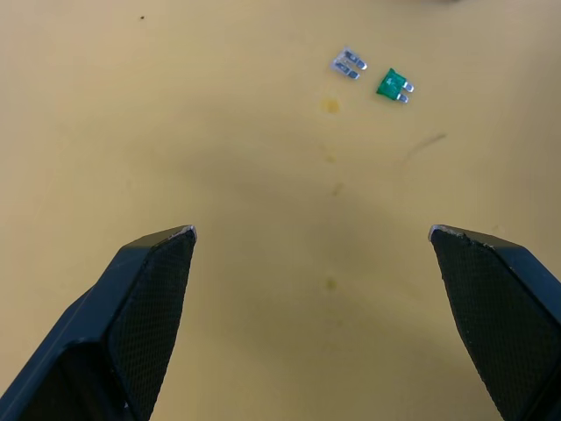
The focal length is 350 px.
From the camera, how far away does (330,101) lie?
0.192 meters

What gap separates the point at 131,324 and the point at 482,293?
74mm

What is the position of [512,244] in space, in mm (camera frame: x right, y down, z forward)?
(52, 8, 75)

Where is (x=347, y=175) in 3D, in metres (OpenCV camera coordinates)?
(0.034, -0.017, 0.171)

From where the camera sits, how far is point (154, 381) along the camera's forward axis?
6.9 cm

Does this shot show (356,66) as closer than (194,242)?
No

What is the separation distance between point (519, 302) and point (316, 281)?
7.7cm

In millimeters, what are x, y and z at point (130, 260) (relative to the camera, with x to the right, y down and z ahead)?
(-31, 11, 70)

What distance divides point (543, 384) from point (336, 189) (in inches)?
4.57

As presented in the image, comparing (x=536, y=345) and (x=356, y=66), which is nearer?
(x=536, y=345)

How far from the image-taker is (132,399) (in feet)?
0.203

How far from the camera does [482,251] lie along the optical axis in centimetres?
7.7

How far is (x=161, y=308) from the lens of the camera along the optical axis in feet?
0.240

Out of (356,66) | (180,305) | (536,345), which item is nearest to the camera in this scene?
(536,345)

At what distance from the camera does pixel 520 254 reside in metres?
0.072

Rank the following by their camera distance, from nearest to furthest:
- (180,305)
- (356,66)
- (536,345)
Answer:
(536,345) → (180,305) → (356,66)

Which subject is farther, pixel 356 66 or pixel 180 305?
pixel 356 66

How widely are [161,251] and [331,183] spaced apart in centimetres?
10.8

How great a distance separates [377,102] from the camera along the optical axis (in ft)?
0.630

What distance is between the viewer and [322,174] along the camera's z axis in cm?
17.1

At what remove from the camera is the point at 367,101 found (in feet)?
0.631

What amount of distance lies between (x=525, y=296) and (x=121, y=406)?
7.8 cm
